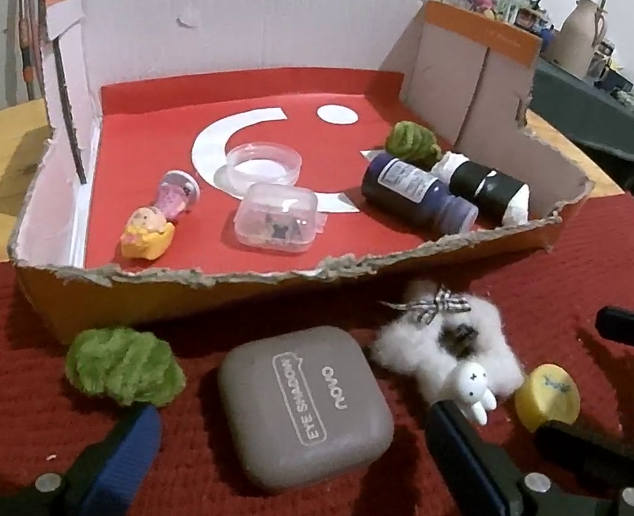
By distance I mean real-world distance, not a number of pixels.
How far is the point at 389,377 away from the point at 26,474?
The direct distance between the point at 389,377 and the point at 26,474 works out to 13.7 centimeters.
How far is the point at 522,310 away from the point at 26,402?
The direct distance between the point at 522,310 and the point at 26,402 works out to 22.4 centimeters.
How far is the point at 356,271 away from the point at 335,204?
The direct distance between the point at 356,271 and the point at 335,204 works out to 9.2 centimeters.
distance camera the point at 113,153
The range from the camera to the point at 113,153 is 21.1 centimeters.
